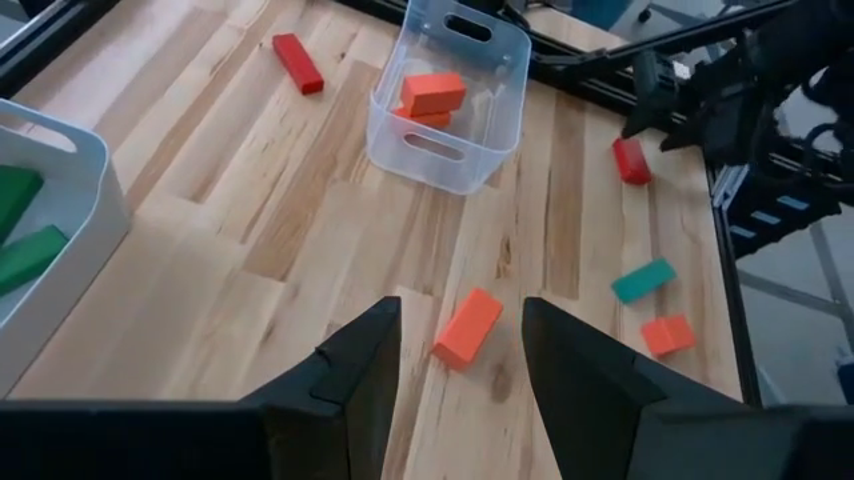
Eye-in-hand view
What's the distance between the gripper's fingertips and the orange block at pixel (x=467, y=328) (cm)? 24.4 cm
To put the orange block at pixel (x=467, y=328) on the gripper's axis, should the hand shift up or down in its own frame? down
